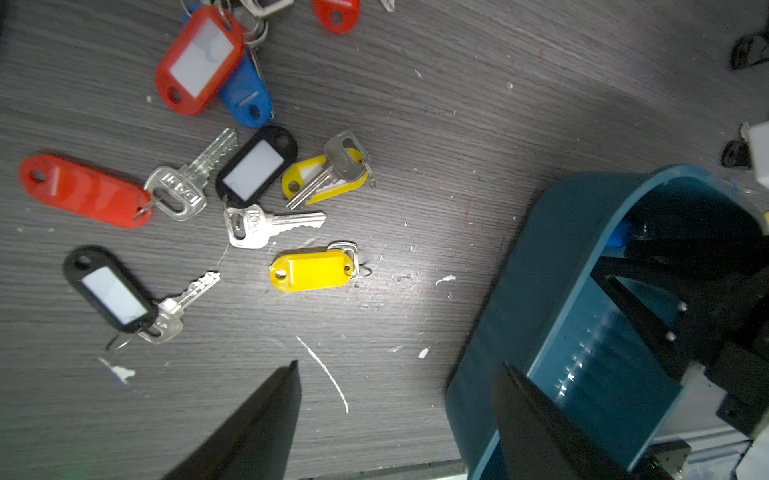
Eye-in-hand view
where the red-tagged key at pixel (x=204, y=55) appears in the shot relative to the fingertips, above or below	Above
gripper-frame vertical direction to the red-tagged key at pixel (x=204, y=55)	Up
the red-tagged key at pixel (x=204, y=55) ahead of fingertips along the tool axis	7.4 cm
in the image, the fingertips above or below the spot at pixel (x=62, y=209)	Below
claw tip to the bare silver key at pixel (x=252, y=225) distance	10.9 cm
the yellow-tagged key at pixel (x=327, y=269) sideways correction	Left: 3.9 cm
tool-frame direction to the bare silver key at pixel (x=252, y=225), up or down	Up
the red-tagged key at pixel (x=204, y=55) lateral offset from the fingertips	Left: 8.1 cm
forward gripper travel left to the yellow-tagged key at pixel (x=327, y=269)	7.5 cm
